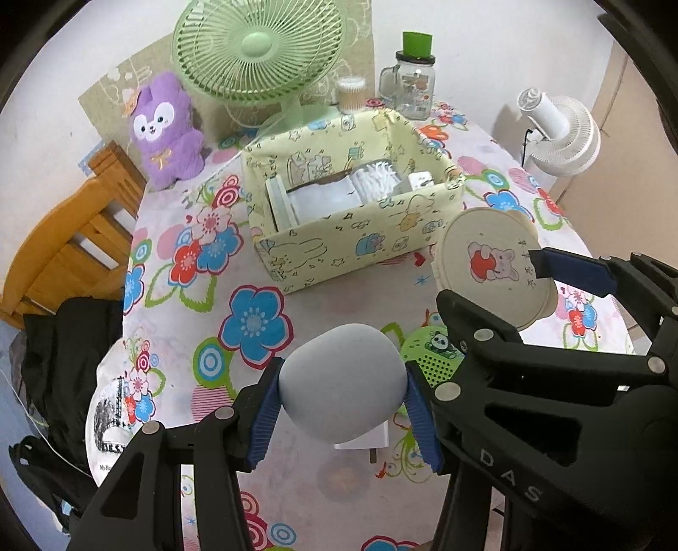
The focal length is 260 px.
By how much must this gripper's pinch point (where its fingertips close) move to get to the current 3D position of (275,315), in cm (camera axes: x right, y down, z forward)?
(-6.9, -1.4, 13.8)

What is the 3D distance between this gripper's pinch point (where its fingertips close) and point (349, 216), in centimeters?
11.6

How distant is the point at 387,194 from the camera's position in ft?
0.97

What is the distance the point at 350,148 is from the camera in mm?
293

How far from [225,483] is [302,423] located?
5.0cm

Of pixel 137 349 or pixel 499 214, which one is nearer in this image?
pixel 499 214

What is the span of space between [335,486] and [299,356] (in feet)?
0.59

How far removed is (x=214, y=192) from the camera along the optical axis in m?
0.36

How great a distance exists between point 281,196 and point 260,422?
0.831ft

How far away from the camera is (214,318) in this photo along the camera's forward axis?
10.73 inches

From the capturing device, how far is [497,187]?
1.065ft

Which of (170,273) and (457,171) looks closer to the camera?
(457,171)

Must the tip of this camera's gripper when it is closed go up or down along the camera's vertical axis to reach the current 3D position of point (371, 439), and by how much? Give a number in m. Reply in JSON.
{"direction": "down", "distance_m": 0.085}

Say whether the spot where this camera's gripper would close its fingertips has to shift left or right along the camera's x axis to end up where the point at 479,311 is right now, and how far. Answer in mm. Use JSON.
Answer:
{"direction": "right", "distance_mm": 55}

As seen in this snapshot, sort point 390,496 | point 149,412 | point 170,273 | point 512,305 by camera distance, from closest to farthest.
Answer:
1. point 512,305
2. point 390,496
3. point 149,412
4. point 170,273

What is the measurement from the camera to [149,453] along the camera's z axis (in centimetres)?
5.0

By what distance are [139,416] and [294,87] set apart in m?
0.48

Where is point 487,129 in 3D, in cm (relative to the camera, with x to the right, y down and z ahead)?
(47.8, -54.8, 62.5)

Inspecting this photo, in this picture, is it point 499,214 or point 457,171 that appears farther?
point 457,171

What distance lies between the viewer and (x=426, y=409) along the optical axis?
0.245 ft

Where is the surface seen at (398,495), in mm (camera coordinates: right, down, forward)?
(53, 186, 186)

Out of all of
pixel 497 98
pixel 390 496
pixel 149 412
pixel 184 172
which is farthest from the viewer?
pixel 497 98

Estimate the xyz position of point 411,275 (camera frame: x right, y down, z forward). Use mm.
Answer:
(76, -22, 275)

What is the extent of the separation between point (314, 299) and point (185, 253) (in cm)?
20.9

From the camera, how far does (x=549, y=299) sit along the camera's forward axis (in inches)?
4.65

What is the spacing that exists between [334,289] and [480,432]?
0.23 m

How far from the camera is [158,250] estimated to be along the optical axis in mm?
328
